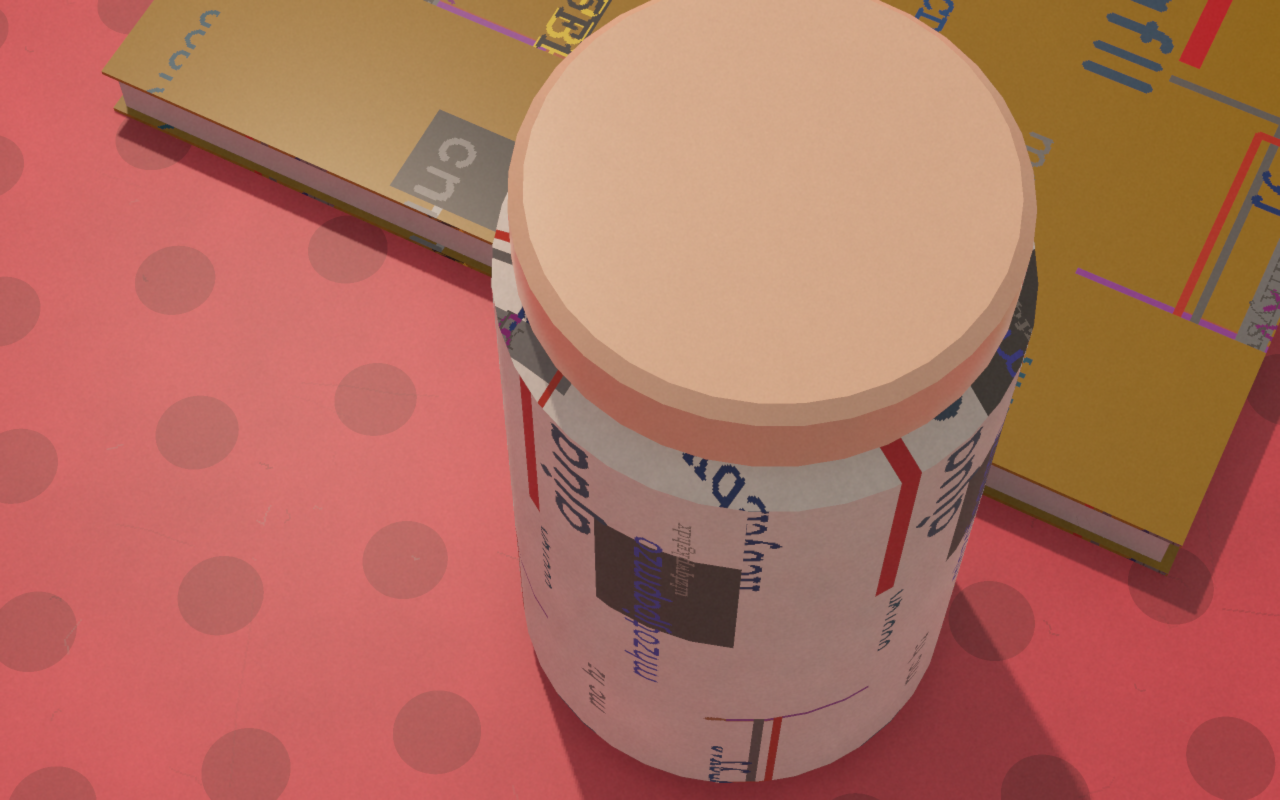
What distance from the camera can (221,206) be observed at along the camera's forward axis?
0.453 m

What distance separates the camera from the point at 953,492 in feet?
1.049

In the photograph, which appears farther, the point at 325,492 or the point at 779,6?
the point at 325,492

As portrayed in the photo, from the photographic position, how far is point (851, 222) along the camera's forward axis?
0.297 m

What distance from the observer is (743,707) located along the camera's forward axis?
363 mm

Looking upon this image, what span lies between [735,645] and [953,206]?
0.253ft

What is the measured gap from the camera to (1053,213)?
0.437m

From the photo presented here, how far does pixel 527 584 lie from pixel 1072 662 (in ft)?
0.321

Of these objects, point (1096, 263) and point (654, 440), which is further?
point (1096, 263)

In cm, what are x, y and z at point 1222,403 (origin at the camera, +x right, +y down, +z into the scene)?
(10.2, 0.1, 41.9)

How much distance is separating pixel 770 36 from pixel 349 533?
0.148 m

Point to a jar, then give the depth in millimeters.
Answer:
(755,369), 287 millimeters

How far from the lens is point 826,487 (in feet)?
0.984

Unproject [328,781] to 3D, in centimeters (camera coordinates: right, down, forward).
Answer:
(-5.2, 6.4, 40.0)

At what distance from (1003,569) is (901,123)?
135 millimetres

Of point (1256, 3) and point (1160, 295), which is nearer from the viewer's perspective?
point (1160, 295)

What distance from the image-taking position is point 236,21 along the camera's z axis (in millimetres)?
456

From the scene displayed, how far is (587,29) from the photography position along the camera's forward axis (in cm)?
45.6
